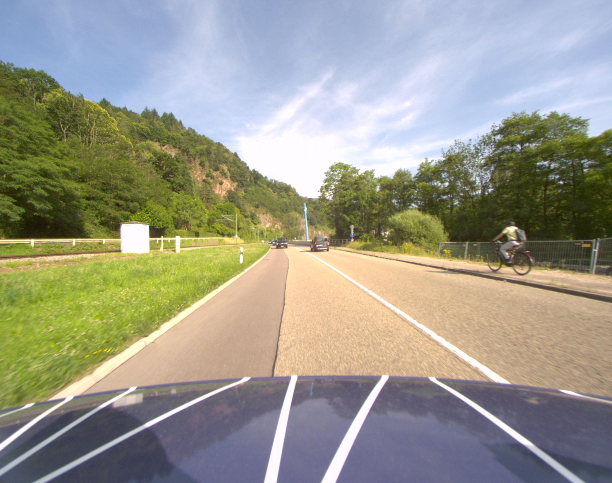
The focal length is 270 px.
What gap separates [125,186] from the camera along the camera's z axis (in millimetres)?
36914

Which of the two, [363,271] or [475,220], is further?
[475,220]

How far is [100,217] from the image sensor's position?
119 feet

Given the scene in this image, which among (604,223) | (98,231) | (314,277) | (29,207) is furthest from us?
(98,231)

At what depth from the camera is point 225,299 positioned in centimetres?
762

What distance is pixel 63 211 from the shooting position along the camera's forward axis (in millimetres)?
27220

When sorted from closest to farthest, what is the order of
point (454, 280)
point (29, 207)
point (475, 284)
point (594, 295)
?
point (594, 295)
point (475, 284)
point (454, 280)
point (29, 207)

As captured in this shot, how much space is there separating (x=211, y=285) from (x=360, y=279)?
5590mm

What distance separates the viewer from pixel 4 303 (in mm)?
5166

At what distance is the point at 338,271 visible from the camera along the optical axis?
1335cm

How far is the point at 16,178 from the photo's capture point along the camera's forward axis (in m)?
19.9

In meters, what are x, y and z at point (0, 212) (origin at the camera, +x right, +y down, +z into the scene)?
(-23.88, -2.27, 19.97)

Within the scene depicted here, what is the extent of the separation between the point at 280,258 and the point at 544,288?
17622 millimetres

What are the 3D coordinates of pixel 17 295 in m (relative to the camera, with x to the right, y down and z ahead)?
(-5.88, 1.10, 5.22)

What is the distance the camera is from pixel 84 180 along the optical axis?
3781 cm

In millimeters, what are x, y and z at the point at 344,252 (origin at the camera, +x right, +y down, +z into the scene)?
(3946, 1156, 28343)

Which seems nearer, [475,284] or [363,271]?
[475,284]

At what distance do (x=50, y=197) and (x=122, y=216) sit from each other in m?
12.6

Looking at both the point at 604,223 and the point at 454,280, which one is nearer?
the point at 454,280

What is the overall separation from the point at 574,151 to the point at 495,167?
5.19 m

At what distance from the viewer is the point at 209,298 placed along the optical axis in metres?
7.40

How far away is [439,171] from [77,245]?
4199 cm

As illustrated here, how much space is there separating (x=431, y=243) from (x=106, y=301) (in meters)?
23.5
